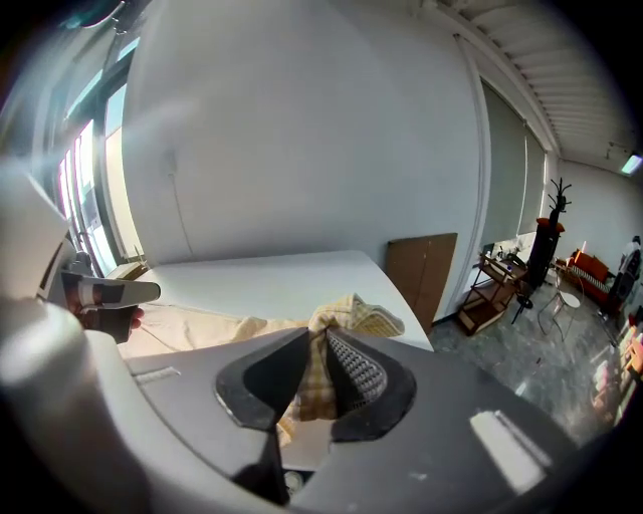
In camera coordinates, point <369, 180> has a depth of 65cm.
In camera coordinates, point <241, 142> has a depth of 52cm.
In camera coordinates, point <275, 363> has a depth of 7cm.
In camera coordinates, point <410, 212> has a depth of 74cm.
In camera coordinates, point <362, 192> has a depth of 67cm.
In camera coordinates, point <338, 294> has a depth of 38cm.
